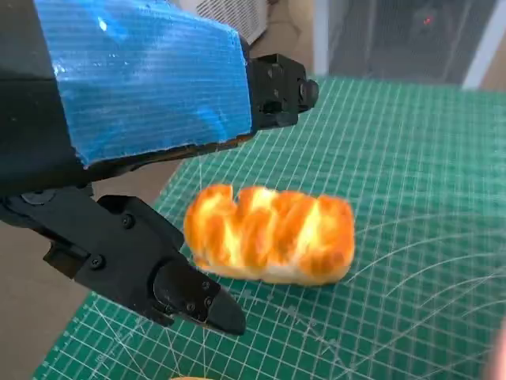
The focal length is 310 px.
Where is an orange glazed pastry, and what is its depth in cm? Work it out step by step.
Location: (273, 237)
Opposite edges: (184, 224), (353, 245)
Span in the image = √((353 - 184)² + (245 - 224)²) = 170 px
Actual span ≈ 10.7 cm
Depth = focal length · actual span / span in the image = 310 · 10.7 / 170 = 19.5 cm
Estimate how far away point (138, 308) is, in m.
0.09
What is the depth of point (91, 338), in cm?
20.8
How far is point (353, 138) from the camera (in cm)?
28.3
